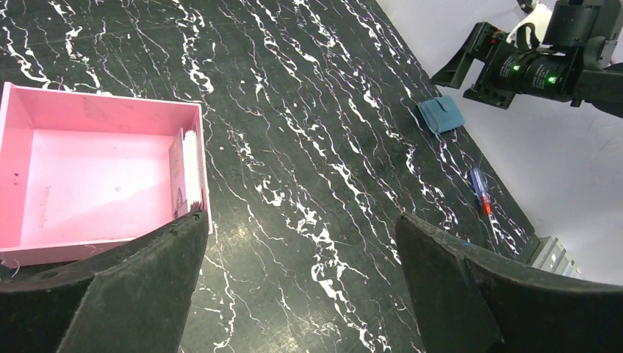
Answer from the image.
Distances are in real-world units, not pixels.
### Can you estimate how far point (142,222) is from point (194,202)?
Around 7.3 centimetres.

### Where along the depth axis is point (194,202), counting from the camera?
Roughly 32.0 centimetres.

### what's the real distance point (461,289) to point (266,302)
About 32.0 centimetres apart.

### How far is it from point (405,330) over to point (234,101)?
Just about 41.1 centimetres.

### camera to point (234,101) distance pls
That's 46.9 centimetres.

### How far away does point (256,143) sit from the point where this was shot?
About 45.7 centimetres from the camera.

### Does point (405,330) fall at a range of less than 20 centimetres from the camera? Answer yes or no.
No.

